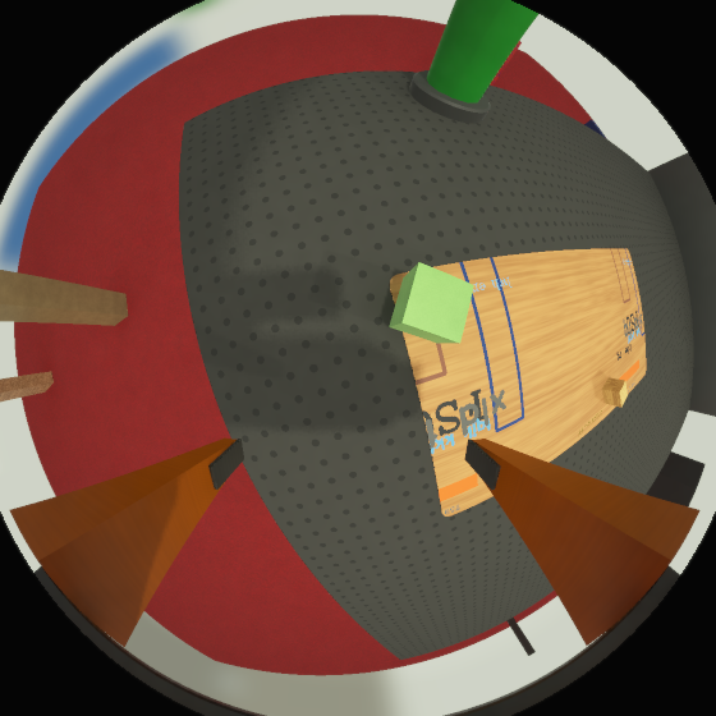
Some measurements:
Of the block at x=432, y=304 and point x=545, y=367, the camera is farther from point x=545, y=367.
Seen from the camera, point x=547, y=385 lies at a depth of 0.168 m.
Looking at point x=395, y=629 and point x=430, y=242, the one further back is point x=395, y=629.
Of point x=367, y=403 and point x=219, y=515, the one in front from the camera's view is point x=367, y=403.
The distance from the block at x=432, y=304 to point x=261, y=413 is 0.129 m.
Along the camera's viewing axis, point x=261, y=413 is 0.154 m out.
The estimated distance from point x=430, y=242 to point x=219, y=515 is 1.549 m.
